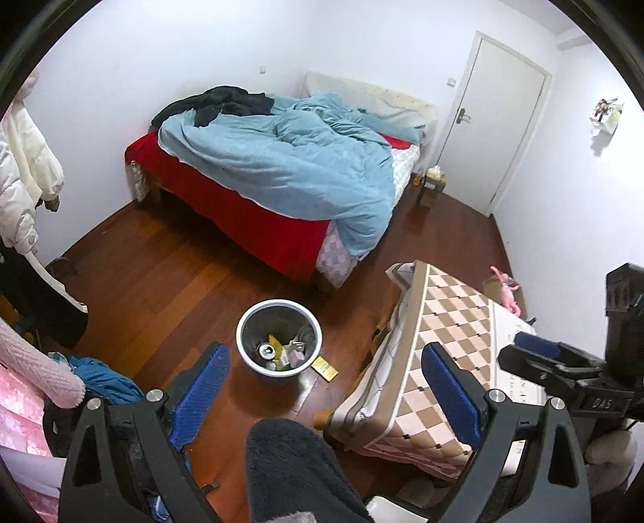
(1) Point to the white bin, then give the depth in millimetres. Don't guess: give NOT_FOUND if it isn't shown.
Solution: (x=279, y=338), 865 mm
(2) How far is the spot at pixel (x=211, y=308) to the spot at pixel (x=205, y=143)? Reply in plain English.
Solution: It's about 745 mm.
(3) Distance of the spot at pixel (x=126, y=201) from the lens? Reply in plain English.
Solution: Around 1238 mm.
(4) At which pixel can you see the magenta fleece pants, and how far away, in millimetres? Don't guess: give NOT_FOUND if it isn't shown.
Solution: NOT_FOUND
